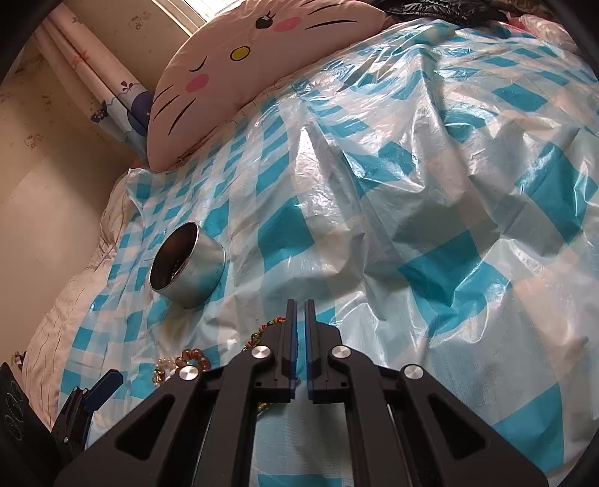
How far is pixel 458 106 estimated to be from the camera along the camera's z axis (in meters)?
0.142

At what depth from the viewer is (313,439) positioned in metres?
0.083

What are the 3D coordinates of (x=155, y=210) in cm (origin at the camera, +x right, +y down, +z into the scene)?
(-46.5, -13.2, 62.6)

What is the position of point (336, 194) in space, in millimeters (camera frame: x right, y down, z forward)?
(29, -48, 186)

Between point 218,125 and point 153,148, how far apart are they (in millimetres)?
293

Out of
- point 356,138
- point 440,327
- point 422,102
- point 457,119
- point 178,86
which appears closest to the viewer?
point 440,327

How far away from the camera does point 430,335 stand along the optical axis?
9.4 cm

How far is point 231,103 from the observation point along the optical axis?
2.271 ft

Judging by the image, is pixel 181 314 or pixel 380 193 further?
pixel 181 314

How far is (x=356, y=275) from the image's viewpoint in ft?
0.500

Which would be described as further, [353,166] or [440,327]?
[353,166]

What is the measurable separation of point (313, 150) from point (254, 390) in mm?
227

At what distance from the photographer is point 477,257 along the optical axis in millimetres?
108

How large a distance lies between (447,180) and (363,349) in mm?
116

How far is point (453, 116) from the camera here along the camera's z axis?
0.139m

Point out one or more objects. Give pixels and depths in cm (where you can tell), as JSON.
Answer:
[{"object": "woven bracelet", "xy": [271, 324]}, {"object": "tin", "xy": [187, 265], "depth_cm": 22.0}]

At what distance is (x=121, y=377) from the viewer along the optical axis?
9.68 inches

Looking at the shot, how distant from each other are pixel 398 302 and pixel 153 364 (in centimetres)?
28.3
